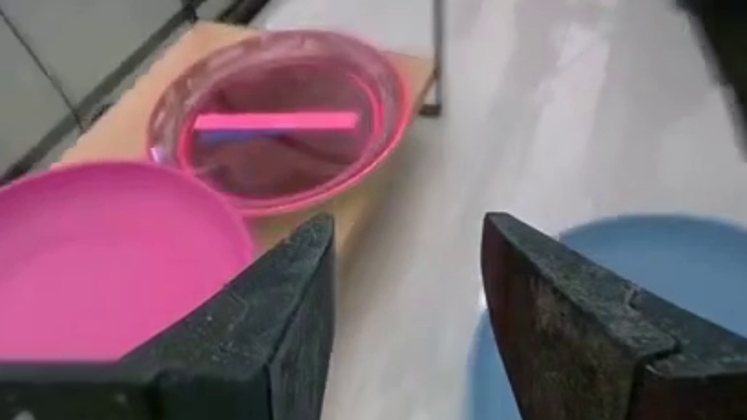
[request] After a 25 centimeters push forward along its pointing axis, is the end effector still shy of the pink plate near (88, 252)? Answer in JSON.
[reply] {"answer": false}
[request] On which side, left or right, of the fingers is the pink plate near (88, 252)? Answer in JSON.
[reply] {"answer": "left"}
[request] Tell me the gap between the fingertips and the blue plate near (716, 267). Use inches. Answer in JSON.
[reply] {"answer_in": 10.1}
